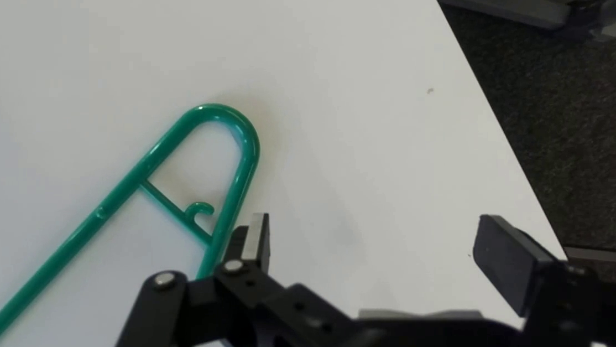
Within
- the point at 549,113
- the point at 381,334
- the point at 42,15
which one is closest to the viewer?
the point at 381,334

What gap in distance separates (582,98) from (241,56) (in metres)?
1.074

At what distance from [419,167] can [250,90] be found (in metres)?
0.100

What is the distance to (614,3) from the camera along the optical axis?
0.797m

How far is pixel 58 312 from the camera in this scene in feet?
0.683

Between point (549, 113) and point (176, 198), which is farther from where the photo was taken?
point (549, 113)

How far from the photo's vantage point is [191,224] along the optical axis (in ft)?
0.665

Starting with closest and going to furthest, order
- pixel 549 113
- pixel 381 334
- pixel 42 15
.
pixel 381 334
pixel 42 15
pixel 549 113

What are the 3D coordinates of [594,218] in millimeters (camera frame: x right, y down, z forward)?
(754, 120, 1020)

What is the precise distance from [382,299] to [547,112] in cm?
97.2

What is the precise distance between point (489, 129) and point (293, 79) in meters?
0.108

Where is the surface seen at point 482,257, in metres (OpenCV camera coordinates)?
(0.071, 0.034, 0.157)

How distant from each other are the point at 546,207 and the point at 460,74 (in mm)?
982

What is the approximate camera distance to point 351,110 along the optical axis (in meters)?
0.203

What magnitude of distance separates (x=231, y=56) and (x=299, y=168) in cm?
6.8

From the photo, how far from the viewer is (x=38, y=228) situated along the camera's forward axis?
202 mm

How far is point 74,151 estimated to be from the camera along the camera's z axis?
0.650 feet

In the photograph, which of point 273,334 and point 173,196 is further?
point 173,196

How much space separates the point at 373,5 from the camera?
0.198m

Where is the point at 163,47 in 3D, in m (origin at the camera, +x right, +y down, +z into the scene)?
(-0.075, -0.065, 0.194)

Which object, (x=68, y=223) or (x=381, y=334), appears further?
(x=68, y=223)

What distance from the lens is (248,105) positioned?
0.657 feet

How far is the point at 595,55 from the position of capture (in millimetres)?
968
